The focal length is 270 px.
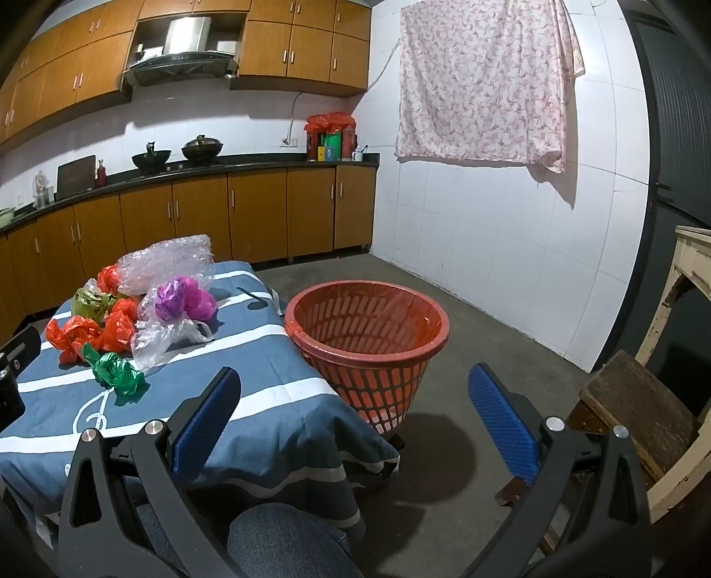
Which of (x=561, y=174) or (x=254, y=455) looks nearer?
(x=254, y=455)

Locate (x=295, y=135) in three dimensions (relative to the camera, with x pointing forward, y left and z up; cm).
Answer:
(215.6, 53.4, 138.8)

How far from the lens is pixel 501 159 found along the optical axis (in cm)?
116.8

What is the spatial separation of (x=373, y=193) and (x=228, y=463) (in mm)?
2197

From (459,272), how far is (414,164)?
803 millimetres

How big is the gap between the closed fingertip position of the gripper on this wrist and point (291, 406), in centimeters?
18.7

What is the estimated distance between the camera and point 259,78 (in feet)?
5.02

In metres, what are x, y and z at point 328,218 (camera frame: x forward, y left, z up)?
(2.050, 0.203, 0.545)

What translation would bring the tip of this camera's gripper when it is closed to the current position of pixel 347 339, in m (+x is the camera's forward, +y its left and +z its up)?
(0.494, 0.019, -0.078)

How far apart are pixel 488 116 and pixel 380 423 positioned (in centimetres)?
152.4

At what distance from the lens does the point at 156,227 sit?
140.1cm

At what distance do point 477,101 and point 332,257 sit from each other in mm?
1613

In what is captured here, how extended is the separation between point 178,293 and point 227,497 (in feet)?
0.92

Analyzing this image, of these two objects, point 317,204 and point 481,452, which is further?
point 317,204

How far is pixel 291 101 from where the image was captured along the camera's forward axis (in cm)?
200.2

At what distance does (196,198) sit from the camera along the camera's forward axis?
58.42 inches

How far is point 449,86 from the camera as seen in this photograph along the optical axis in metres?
1.27

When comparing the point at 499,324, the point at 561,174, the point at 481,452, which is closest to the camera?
the point at 481,452

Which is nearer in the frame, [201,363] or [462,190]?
[201,363]

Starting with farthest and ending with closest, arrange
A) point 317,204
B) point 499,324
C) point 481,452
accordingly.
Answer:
point 317,204 → point 499,324 → point 481,452

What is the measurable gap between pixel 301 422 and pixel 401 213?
74.26 inches

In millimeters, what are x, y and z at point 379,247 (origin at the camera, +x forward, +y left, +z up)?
(2278, -201, 351)

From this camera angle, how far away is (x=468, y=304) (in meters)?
1.60

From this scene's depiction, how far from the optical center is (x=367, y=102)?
6.543ft

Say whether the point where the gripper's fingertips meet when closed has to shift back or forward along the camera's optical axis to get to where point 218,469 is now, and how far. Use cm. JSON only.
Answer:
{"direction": "forward", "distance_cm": 7.4}

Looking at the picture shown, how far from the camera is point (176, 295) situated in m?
0.34

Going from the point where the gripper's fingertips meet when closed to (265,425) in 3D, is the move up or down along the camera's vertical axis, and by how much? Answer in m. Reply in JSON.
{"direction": "down", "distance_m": 0.103}
